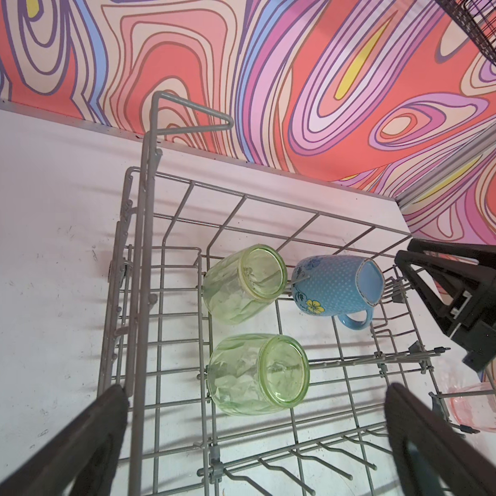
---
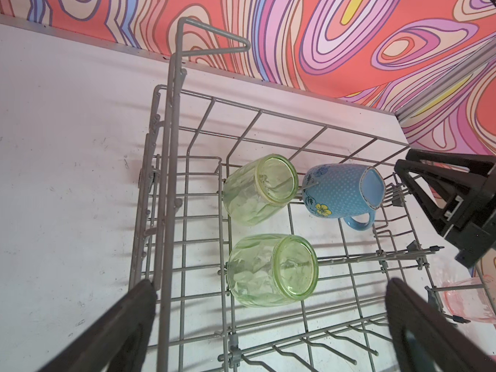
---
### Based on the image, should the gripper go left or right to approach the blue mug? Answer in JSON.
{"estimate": "right"}

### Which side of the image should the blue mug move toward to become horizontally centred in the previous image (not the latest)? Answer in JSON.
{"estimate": "left"}

